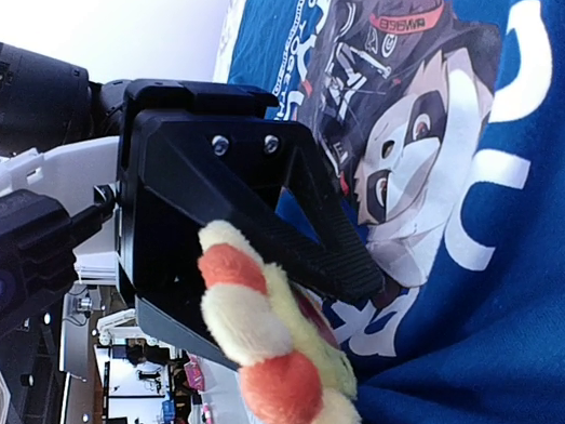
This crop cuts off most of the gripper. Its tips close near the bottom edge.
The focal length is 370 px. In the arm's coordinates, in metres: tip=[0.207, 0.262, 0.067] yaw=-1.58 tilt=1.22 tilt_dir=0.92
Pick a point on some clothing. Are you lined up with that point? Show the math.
Clothing: pixel (502, 196)
Where the gripper would land if lowered straight down: (429, 389)
Error right in the picture ≈ 0.040 m
Error up in the picture ≈ 0.054 m
Picture right, in the arm's axes = (cos(yaw), sin(yaw)) = (cos(-1.58), sin(-1.58)) = (-0.009, -1.000)
Picture up, in the arm's axes = (-sin(yaw), cos(yaw)) = (1.000, -0.009)
Move = error right * picture right + error up * picture up = 0.040 * (-0.009, -1.000) + 0.054 * (1.000, -0.009) = (0.054, -0.040) m
Goal = tip + move = (0.207, 0.262) + (0.054, -0.040) = (0.261, 0.222) m
Length of the move = sqrt(0.054^2 + (-0.040)^2) = 0.067 m
Lined up (within 0.02 m)? 0.067 >= 0.02, so no
